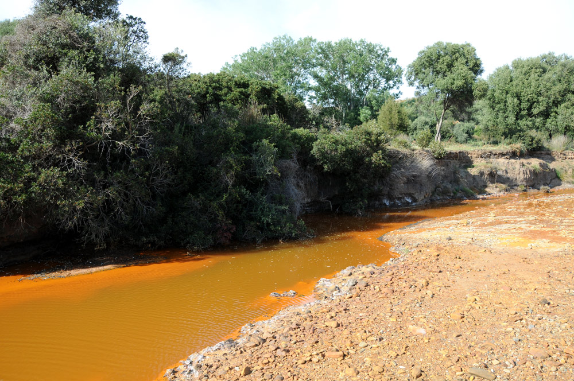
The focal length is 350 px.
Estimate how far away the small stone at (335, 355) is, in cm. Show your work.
Edge pixels: (324, 354), (343, 354)
Real size ≈ 23.1 cm
Size in the image = 343 − 324 = 19 px
Distance from the camera = focal length × real size / size in the image = 350 × 23.1 / 19 = 425.5 cm
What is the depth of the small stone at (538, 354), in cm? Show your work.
Edge pixels: (528, 351), (548, 356)
Real size ≈ 23.4 cm
Size in the image = √((548 − 528)² + (356 − 351)²) = 21 px
Distance from the camera = focal length × real size / size in the image = 350 × 23.4 / 21 = 390.0 cm
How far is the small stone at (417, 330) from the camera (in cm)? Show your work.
Edge pixels: (407, 328), (426, 333)
Real size ≈ 26.1 cm
Size in the image = √((426 − 407)² + (333 − 328)²) = 20 px
Distance from the camera = focal length × real size / size in the image = 350 × 26.1 / 20 = 456.8 cm
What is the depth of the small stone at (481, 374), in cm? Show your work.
Edge pixels: (468, 368), (496, 377)
Real size ≈ 30.3 cm
Size in the image = √((496 − 468)² + (377 − 368)²) = 29 px
Distance from the camera = focal length × real size / size in the image = 350 × 30.3 / 29 = 365.7 cm
